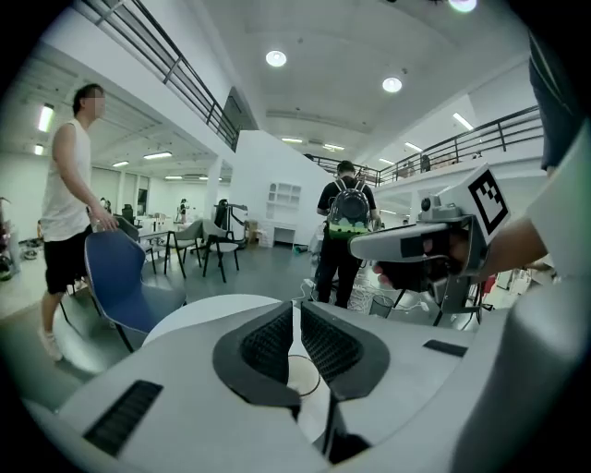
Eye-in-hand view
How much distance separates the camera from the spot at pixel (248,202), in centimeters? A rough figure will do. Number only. 473
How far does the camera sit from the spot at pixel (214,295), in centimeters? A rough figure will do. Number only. 164
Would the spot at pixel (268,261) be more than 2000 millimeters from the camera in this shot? yes
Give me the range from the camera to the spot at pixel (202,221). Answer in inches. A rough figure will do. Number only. 76
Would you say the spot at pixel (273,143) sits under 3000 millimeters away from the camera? no
